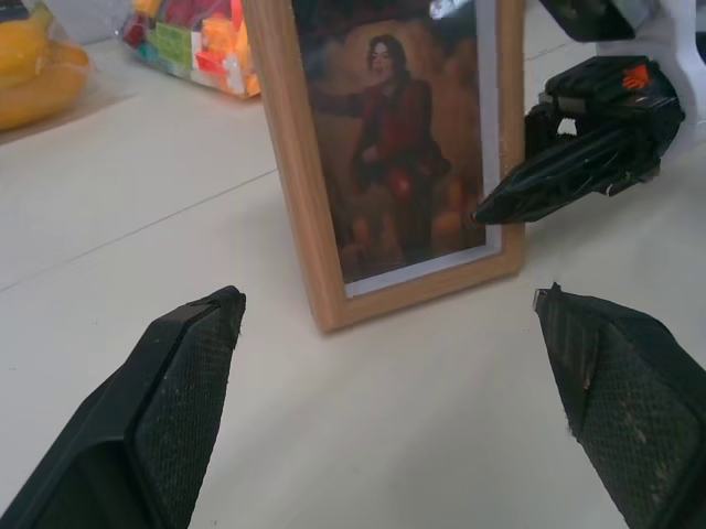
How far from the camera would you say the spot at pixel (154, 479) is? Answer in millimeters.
Roughly 61mm from the viewpoint.
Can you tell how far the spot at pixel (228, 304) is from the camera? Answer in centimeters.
I'd say 9.7cm.
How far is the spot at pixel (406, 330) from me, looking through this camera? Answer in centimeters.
Roughly 21.3cm from the viewpoint.
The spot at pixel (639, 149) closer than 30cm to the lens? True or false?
True.
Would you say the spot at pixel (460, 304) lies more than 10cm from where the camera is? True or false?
True.
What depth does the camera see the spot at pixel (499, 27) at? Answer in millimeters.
The camera is 177mm from the spot at pixel (499, 27).
